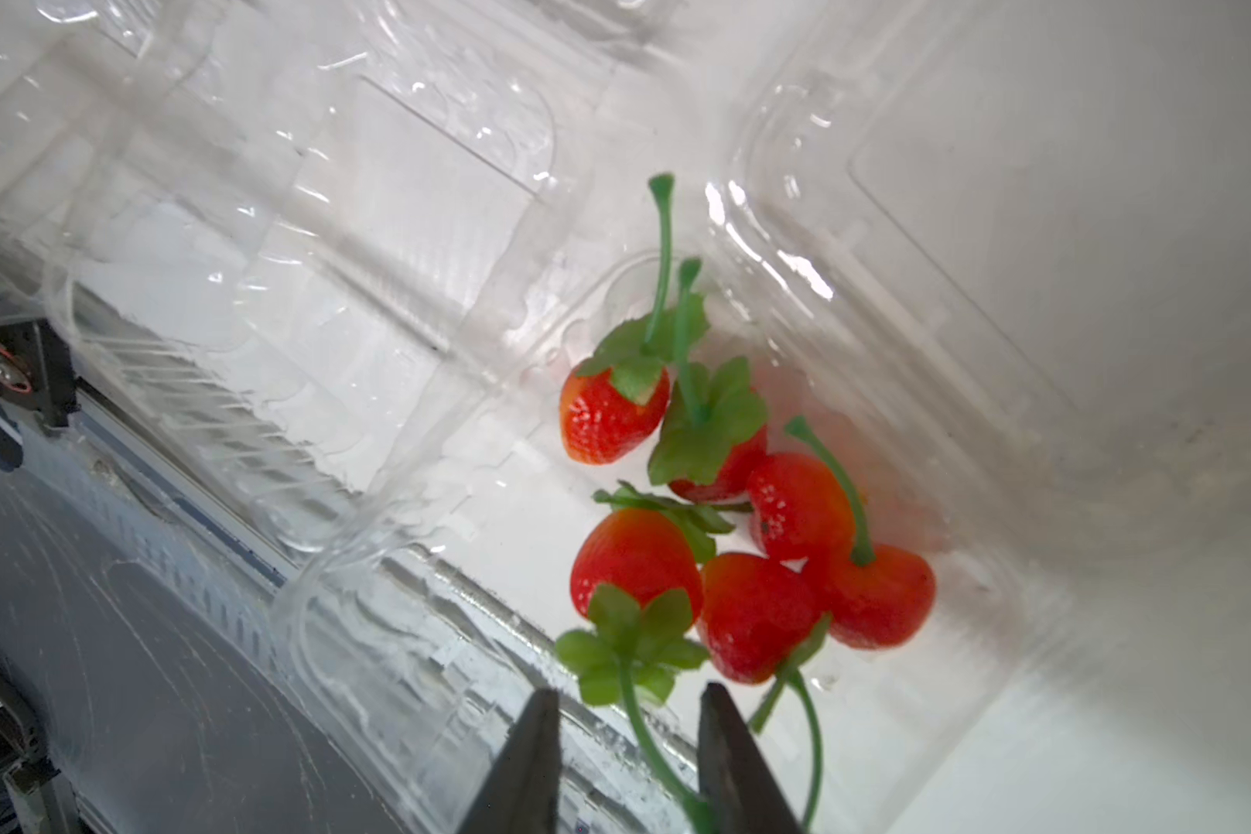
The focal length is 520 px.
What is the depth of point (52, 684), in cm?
39.5
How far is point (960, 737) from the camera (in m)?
0.126
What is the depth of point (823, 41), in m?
0.095
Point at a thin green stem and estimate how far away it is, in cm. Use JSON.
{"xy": [863, 555], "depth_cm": 10.8}
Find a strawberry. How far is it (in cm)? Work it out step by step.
Position in the image: (760, 616)
Endpoints: (710, 652), (786, 568)
Apparent size = √((786 − 710)² + (652 − 568)²) = 113 px
Physical size ≈ 2.2 cm
Depth = focal length × physical size ÷ apparent size = 520 × 2.2 ÷ 113 = 10.1 cm
